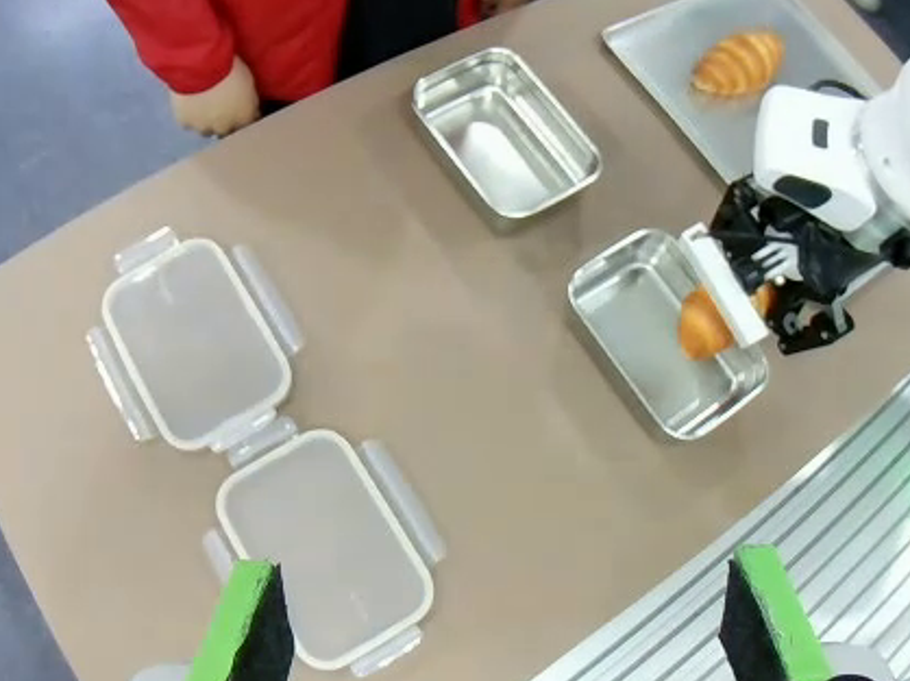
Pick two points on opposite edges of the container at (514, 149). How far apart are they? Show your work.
Real size: about 18.2 cm
Opposite edges: (448, 66), (558, 204)
Size in pixels = sqrt((558 - 448)^2 + (204 - 66)^2) = 176 px
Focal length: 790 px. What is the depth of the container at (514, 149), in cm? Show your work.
Depth = focal length * real size / size in pixels = 790 * 18.2 / 176 = 81.7 cm
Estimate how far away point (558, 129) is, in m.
0.78
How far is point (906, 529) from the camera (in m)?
0.88
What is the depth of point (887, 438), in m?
0.91
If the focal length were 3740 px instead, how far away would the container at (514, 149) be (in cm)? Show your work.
Depth = focal length * real size / size in pixels = 3740 * 18.2 / 176 = 386.8 cm
